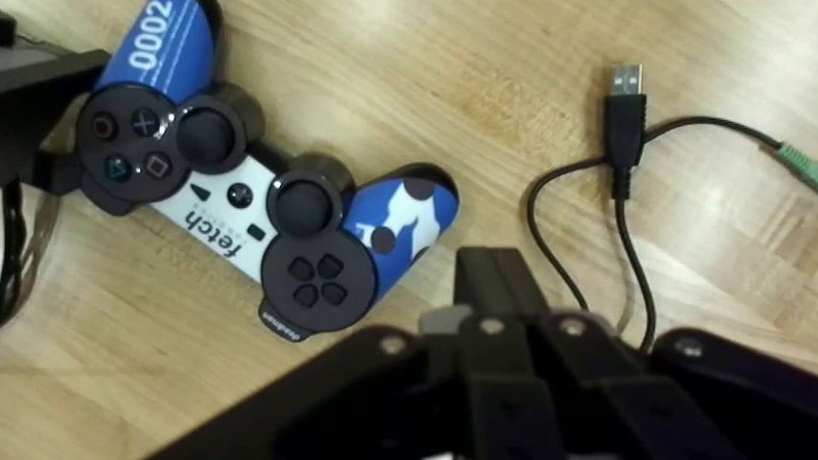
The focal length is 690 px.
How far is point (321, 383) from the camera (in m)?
0.11
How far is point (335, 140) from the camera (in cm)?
31.1
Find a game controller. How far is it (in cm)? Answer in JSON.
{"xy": [224, 212], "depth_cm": 27.5}
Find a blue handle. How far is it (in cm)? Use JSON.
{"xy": [163, 41], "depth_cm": 26.8}
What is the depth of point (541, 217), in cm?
31.4
